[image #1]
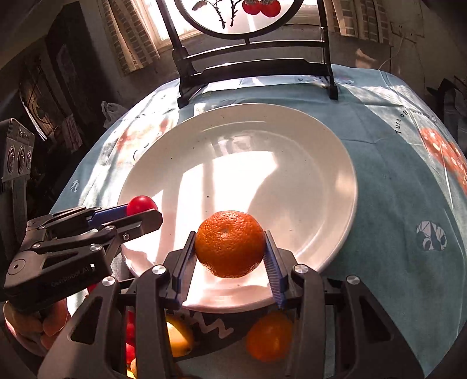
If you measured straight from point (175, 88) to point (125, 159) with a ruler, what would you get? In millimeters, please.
About 368 millimeters, straight-line.
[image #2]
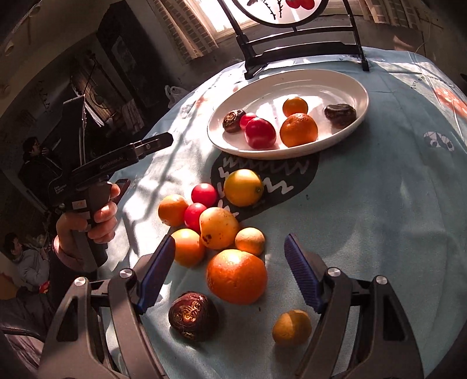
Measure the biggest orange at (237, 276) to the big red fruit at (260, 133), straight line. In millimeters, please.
I'd say 157 millimeters.
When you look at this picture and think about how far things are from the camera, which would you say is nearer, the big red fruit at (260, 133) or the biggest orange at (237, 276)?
The biggest orange, by the look of it.
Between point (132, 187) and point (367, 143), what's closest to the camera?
Point (367, 143) is closest.
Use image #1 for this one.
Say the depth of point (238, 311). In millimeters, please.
Roughly 95 millimeters from the viewpoint.
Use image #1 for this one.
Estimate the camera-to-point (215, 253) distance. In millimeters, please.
Approximately 98 millimeters.
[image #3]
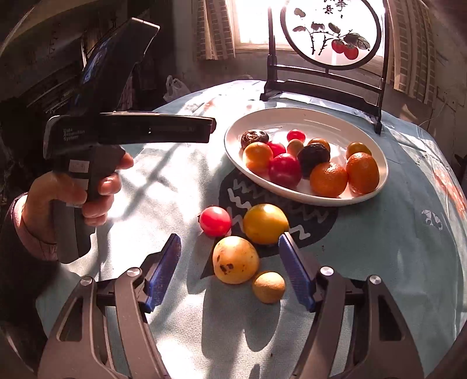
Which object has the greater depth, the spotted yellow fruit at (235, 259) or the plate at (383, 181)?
That's the plate.
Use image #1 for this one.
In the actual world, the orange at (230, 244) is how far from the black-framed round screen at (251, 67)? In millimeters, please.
It comes to 399 millimeters.
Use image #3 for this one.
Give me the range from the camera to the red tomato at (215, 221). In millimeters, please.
I'd estimate 165 millimeters.
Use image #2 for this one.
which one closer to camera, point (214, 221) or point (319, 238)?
It's point (319, 238).
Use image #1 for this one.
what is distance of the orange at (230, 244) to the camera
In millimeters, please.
Its depth is about 98 millimeters.
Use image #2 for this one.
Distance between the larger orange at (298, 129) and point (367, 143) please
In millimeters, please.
Best guess: 91 millimeters.
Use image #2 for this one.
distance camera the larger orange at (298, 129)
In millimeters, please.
The larger orange at (298, 129) sits about 171 millimeters away.
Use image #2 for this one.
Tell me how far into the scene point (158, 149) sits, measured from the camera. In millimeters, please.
Point (158, 149) sits about 196 millimeters away.
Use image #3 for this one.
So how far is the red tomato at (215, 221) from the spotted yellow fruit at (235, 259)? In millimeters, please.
Roughly 49 millimeters.
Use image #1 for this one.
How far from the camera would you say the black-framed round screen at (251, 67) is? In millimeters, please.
That's 341 millimeters.
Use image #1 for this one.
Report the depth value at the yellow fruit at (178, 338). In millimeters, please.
Roughly 90 millimeters.
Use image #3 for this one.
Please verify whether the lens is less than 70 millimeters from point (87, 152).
no
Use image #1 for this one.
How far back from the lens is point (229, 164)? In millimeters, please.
Estimated at 214 millimeters.
